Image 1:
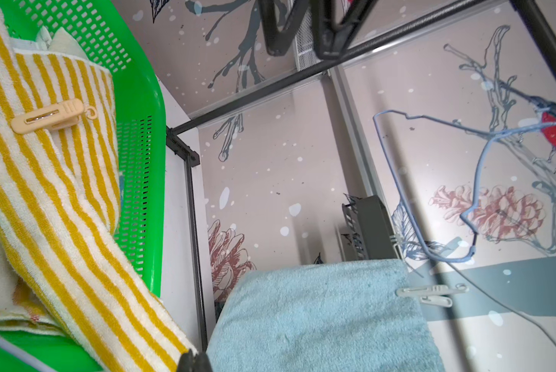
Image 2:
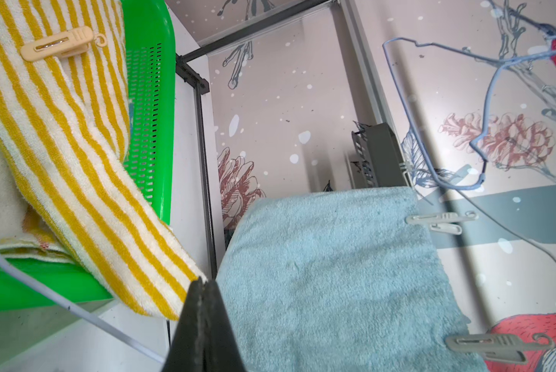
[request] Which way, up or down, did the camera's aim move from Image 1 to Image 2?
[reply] down
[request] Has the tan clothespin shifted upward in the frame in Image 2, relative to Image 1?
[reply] yes
